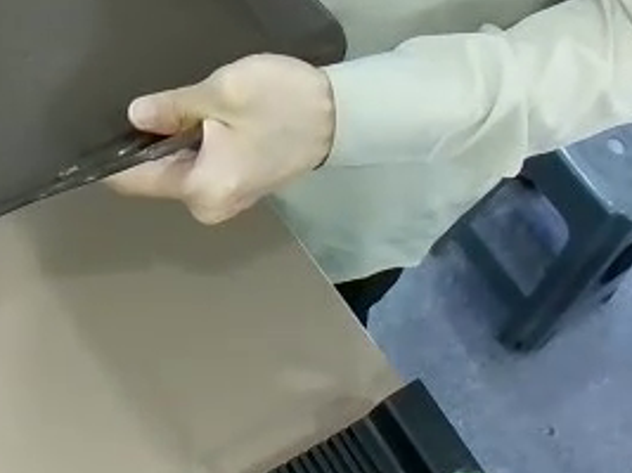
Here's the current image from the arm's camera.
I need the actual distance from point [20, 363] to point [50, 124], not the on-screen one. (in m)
Around 0.190 m.
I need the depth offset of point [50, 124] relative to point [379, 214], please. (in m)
-0.255 m.
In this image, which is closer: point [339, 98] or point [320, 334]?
Point [339, 98] is closest.
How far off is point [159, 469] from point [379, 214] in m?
Close to 0.275 m.
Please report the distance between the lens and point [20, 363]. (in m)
That's 0.534 m.
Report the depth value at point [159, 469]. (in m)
About 0.519 m from the camera.
